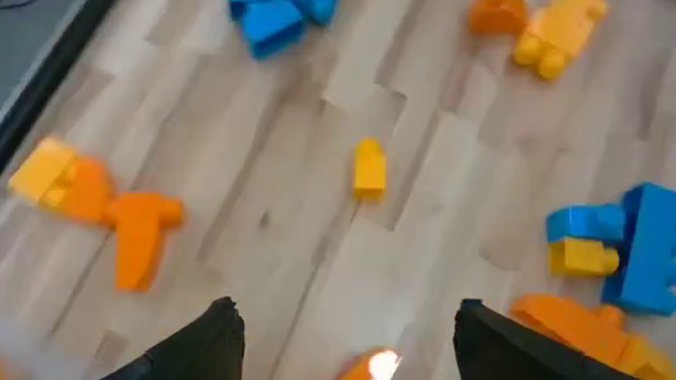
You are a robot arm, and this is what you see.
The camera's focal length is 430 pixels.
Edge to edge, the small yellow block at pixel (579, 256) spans 3.5 cm.
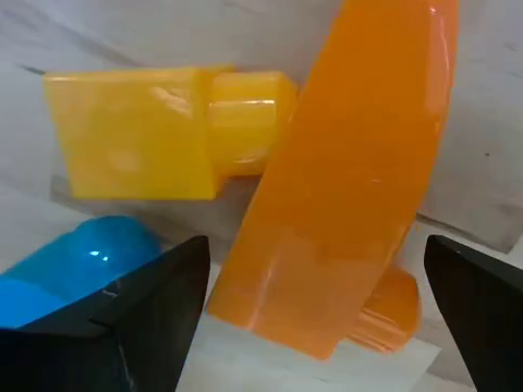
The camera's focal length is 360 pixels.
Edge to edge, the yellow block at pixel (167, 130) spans 3.2 cm.
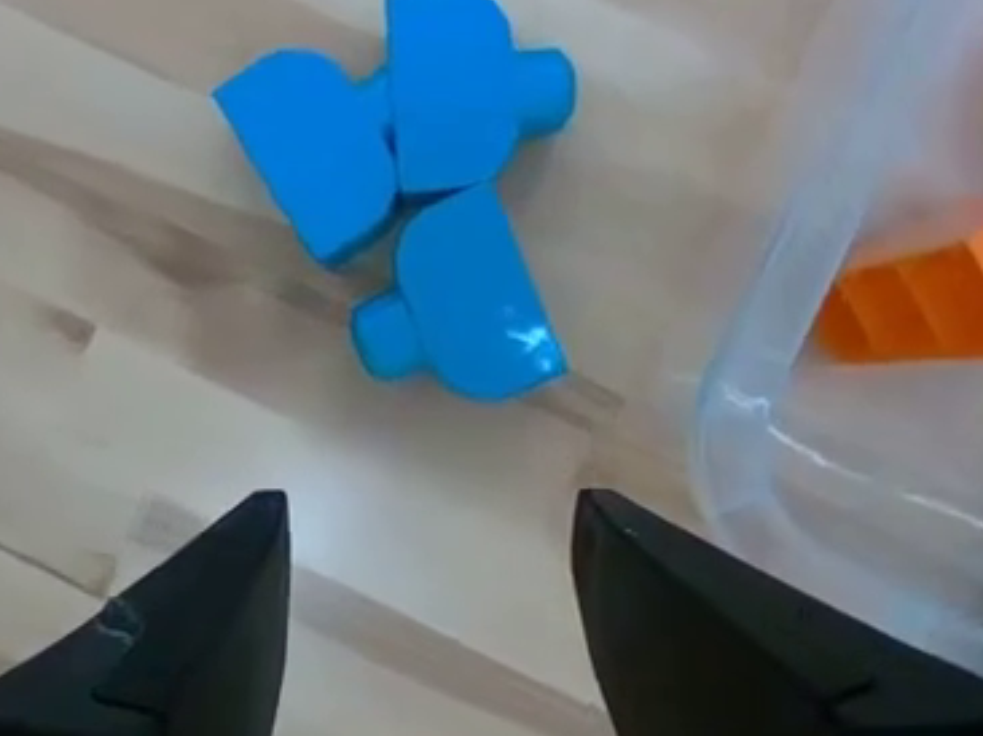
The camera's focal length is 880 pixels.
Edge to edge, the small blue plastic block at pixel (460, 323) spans 5.8 cm.
